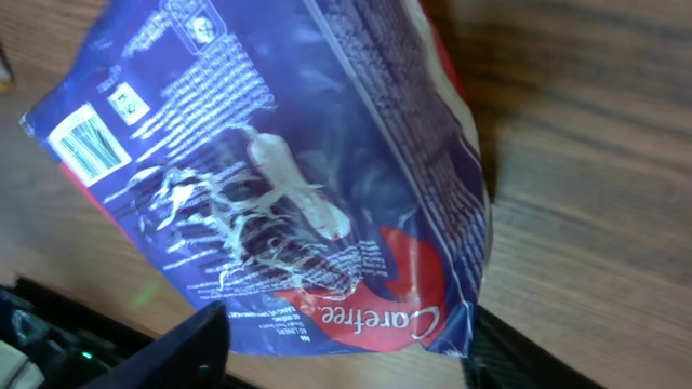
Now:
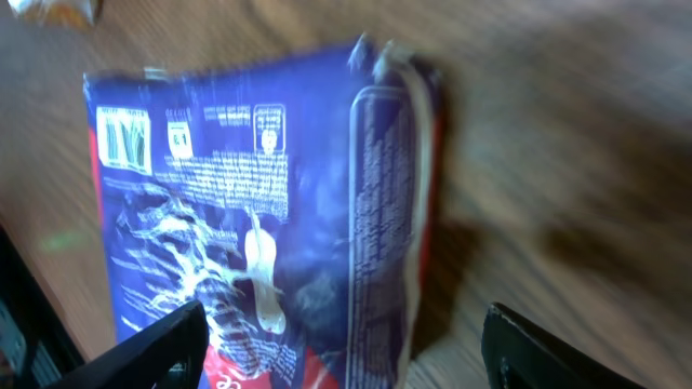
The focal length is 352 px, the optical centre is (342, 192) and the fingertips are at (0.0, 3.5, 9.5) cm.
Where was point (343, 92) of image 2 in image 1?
out of view
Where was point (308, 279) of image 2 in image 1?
[333, 150]
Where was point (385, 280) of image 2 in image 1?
[419, 106]
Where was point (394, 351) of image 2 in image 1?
[469, 182]
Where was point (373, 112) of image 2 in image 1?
out of view
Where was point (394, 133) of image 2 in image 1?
out of view
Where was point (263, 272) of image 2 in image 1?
[290, 177]
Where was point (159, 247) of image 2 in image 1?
[188, 226]
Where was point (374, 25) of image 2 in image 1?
out of view
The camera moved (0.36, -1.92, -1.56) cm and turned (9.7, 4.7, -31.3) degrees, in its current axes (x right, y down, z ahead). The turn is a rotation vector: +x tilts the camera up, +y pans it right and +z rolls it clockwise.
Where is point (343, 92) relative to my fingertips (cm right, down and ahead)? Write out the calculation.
In image 1: out of view, so can't triangulate
Estimated depth ≈ 8.0 cm
Right of the camera = (x - centre x) * depth / focal length = (343 - 342) * 8.0 / 352 = 0.0 cm
Down from the camera = (y - centre y) * depth / focal length = (92 - 192) * 8.0 / 352 = -2.3 cm
Offset = (right, down, depth) - fingertips = (0.0, -2.3, 8.0) - (0.0, 3.5, 9.5) = (0.0, -5.8, -1.5) cm
Is that point where the fingertips would close? no
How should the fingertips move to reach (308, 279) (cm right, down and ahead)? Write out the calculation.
In image 1: (333, 150)
Lens distortion: small
Without the rotation = (333, 150) rotated by (-9.7, -4.7, 31.3) degrees = (313, 201)
Disparity in y = 201 - 279 = -78 px
Pixels from centre = 201 - 192 = 9 px
Depth = (focal length * move down - pixels from centre * move ahead) / disparity = (352 * (-1.92) - 9 * (-1.56)) / (-78) = (-675.84 - (-14.04)) / (-78) = -661.8 / (-78) = 8.5 cm
Right of the camera = (x - centre x) * depth / focal length = (308 - 342) * 8.5 / 352 = -0.8 cm
Down from the camera = (y - centre y) * depth / focal length = (279 - 192) * 8.5 / 352 = 2.1 cm
Offset = (right, down, depth) - fingertips = (-0.8, 2.1, 8.5) - (0.0, 3.5, 9.5) = (-0.8, -1.4, -1.0) cm
Is that point where the fingertips would close? maybe
